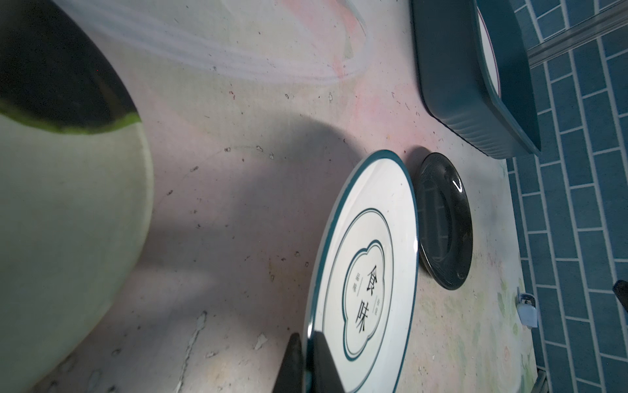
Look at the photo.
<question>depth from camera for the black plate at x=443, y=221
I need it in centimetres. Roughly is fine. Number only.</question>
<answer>28</answer>
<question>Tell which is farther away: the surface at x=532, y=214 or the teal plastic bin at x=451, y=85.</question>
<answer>surface at x=532, y=214</answer>
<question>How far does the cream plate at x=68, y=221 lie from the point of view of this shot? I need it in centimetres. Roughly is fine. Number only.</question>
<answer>9</answer>
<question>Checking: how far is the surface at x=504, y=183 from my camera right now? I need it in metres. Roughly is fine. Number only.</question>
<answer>0.53</answer>
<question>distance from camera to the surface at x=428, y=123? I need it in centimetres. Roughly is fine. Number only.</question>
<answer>30</answer>
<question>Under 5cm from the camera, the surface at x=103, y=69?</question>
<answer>no</answer>
